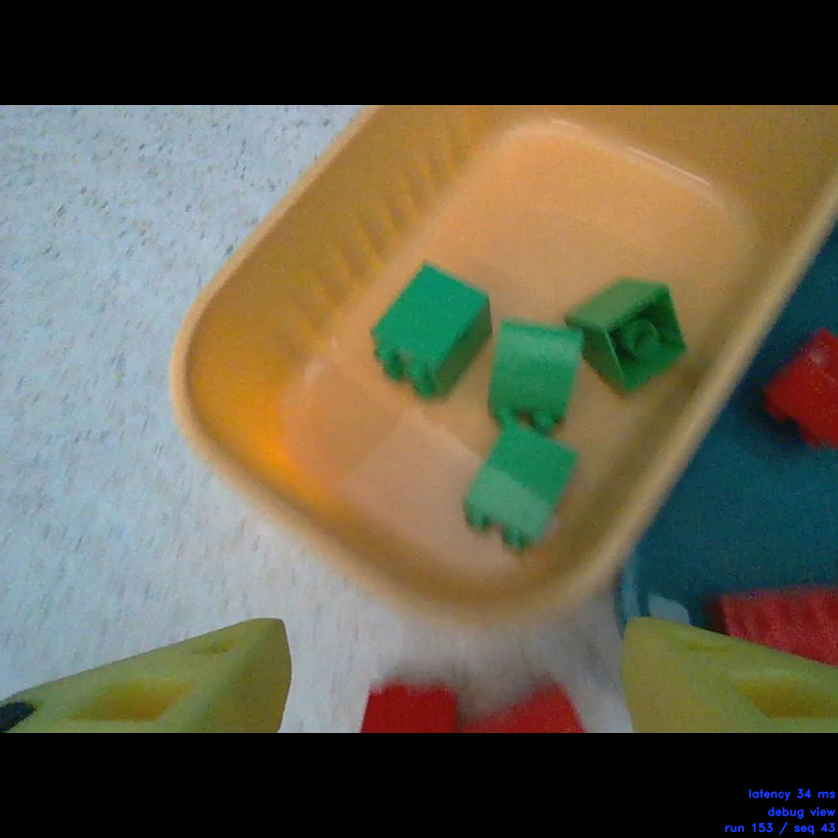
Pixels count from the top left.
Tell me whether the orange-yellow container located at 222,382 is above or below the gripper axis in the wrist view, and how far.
up 0.4 cm
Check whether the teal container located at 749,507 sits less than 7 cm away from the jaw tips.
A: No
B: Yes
A: No
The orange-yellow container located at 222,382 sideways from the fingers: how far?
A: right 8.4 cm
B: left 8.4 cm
B: left 8.4 cm
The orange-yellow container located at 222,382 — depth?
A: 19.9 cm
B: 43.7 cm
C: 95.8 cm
A: 19.9 cm
